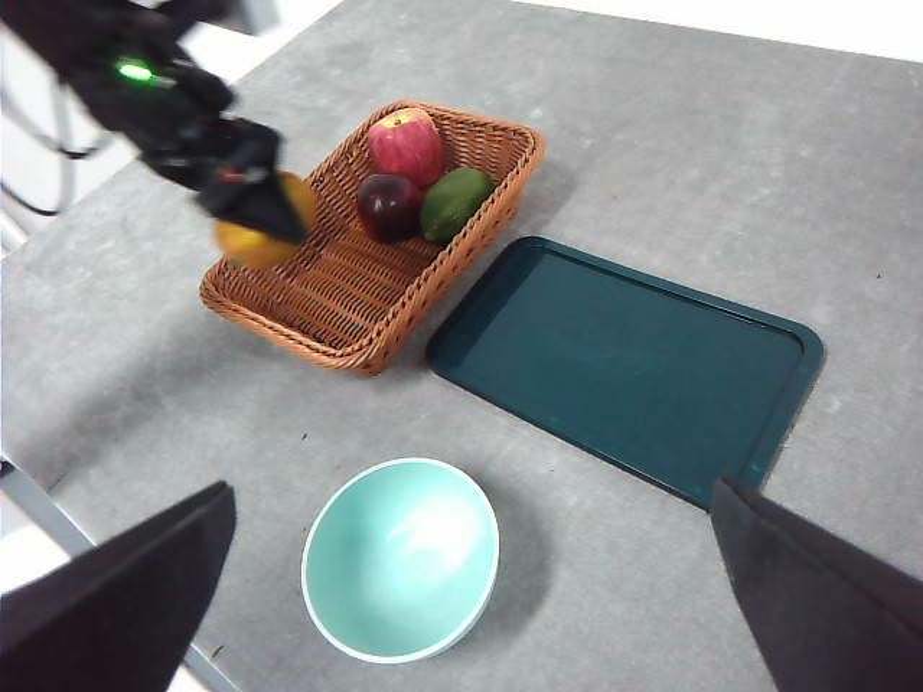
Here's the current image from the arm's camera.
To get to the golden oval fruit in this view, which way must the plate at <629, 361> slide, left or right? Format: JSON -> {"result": "left"}
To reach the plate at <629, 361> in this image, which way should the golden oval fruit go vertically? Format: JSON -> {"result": "down"}
